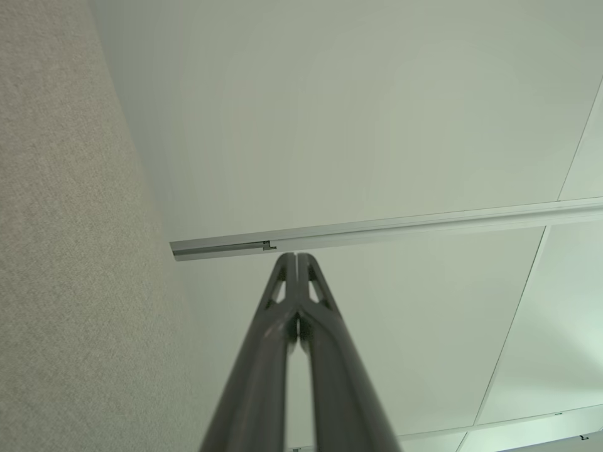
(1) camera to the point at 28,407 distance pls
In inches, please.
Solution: That's 6.6in.
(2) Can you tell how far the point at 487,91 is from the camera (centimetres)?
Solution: Maybe 50.9cm.
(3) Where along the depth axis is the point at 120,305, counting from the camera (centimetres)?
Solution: 26.7cm.
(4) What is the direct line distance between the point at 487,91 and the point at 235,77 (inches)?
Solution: That's roughly 16.6in.
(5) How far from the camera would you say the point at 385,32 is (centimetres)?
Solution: The point at 385,32 sits about 45.9cm away.
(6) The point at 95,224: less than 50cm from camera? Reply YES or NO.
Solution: YES.
